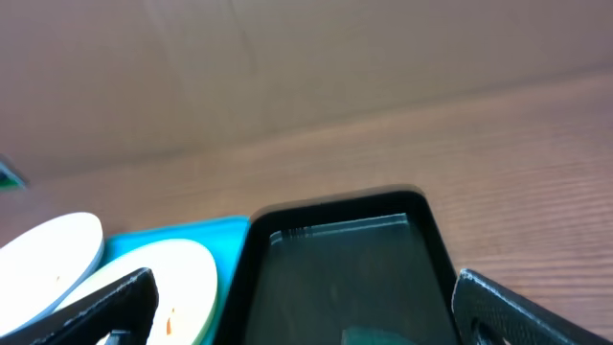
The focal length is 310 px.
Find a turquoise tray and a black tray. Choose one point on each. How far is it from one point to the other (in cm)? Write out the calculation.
Turquoise tray: at (220, 233), depth ≈ 41.1 cm
Black tray: at (346, 271), depth ≈ 30.1 cm
Offset in the image plane ≈ 15.2 cm
Depth offset = 41.1 - 30.1 = 11.0 cm
Total distance = √(offset in the image plane² + depth offset²) = √(15.2² + 11.0²) = 18.8 cm
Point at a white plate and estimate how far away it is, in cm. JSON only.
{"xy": [50, 258], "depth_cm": 44.3}
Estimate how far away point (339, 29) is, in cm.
51.4
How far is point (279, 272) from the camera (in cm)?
32.2
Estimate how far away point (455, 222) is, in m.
0.321
